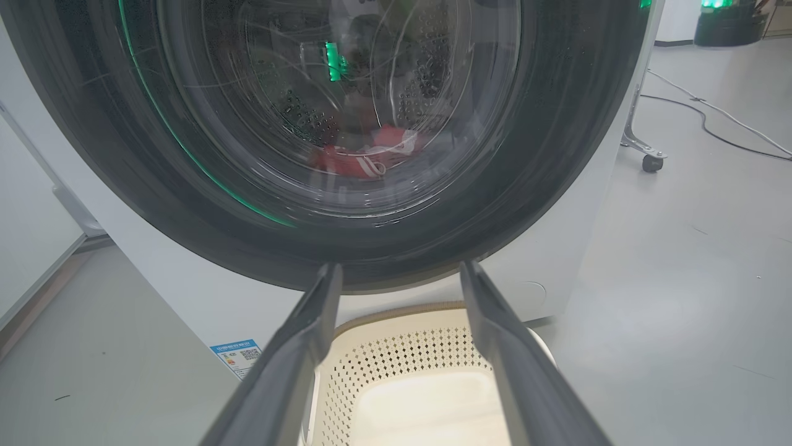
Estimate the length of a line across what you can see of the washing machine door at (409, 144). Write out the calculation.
Actual span ≈ 43.7 cm
Edge pixels: (73, 144), (599, 144)
Span in pixels = 599 - 73 = 526 px
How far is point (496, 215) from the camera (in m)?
0.34
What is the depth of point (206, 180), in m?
0.30
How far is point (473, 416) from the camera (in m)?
0.42
